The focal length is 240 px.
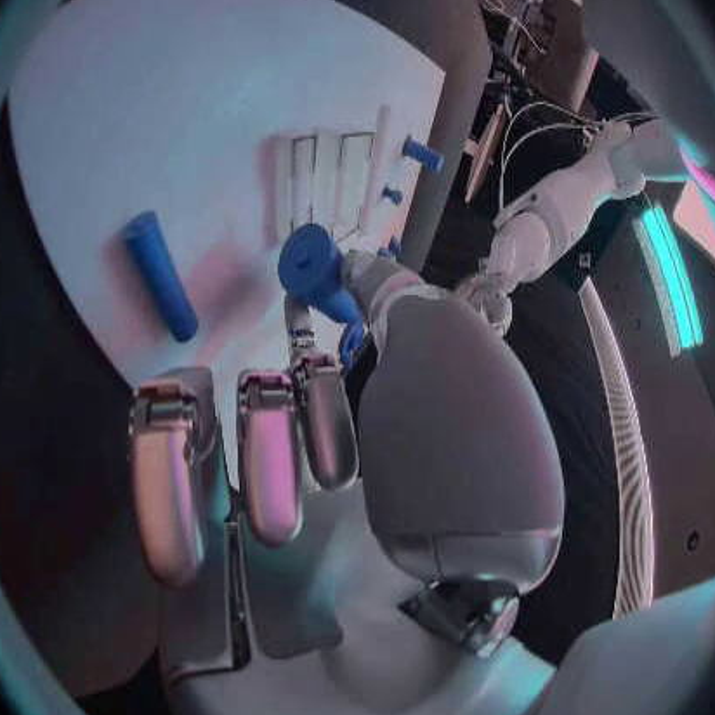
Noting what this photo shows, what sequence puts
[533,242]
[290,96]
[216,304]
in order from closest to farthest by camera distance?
[290,96] < [216,304] < [533,242]

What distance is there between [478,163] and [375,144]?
1.641m

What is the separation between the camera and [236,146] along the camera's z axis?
0.271 feet

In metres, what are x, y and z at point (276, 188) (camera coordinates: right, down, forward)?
(-0.047, -0.079, 0.116)

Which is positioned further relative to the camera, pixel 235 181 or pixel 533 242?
pixel 533 242

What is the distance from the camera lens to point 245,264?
4.93 inches

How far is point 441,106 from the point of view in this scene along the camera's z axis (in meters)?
0.269

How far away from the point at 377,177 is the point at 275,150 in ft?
0.401

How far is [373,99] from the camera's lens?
0.457 ft

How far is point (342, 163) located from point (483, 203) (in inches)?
102.42

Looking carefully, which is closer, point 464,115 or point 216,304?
point 216,304

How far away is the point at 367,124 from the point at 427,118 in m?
0.149

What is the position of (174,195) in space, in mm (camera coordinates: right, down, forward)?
(-77, -53, 69)

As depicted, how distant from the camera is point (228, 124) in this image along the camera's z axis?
73 millimetres

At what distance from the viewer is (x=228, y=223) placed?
0.101 meters

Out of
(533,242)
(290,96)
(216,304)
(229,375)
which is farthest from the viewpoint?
(533,242)

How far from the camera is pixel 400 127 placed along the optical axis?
0.612 ft

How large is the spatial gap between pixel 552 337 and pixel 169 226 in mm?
2234

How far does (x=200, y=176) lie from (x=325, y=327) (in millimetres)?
203

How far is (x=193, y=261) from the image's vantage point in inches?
3.67

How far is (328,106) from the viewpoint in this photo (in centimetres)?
11.2

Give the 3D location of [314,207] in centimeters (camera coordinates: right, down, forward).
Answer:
(-2.7, -7.7, 13.6)

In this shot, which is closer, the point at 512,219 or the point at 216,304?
the point at 216,304
